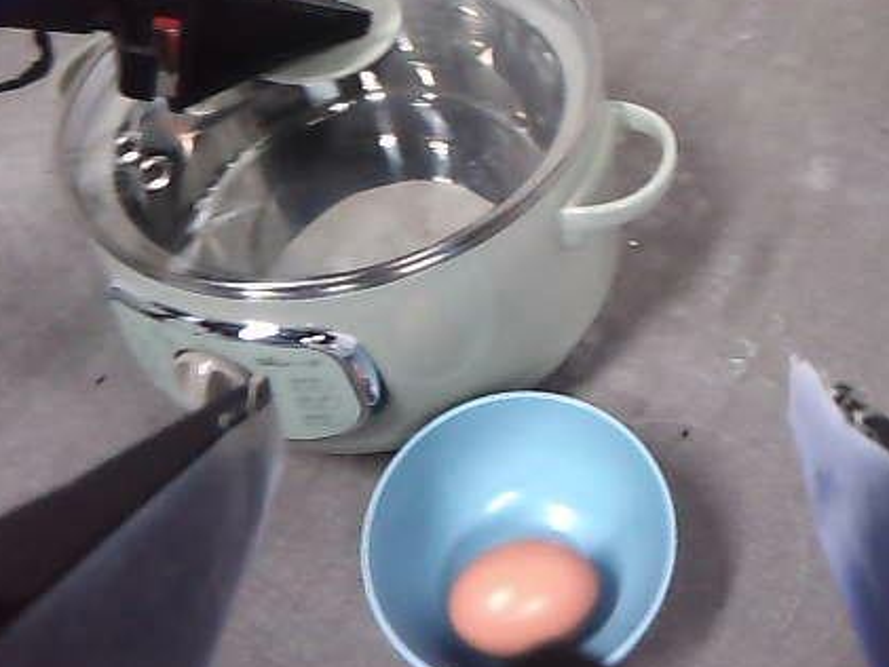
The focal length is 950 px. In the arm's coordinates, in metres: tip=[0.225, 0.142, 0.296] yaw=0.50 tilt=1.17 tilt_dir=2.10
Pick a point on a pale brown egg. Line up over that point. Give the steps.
Pale brown egg: pixel (526, 596)
Going straight down, the gripper lands: below the image
Offset right in the image ~ -0.016 m
Offset up in the image ~ 0.082 m
Image right, in the arm's axes = (cos(yaw), sin(yaw)) = (cos(0.50), sin(0.50)) = (0.878, 0.479)
Image up, in the arm's axes = (-sin(yaw), cos(yaw)) = (-0.479, 0.878)
Move = offset right * image right + offset up * image up = -0.016 * (0.878, 0.479) + 0.082 * (-0.479, 0.878) = (-0.053, 0.064) m
Target = tip + move = (0.225, 0.142) + (-0.053, 0.064) = (0.172, 0.206) m
Distance to move = sqrt((-0.053)**2 + 0.064**2) = 0.083 m
Lined up to begin with (within 0.02 m)? 0.083 >= 0.02, so no
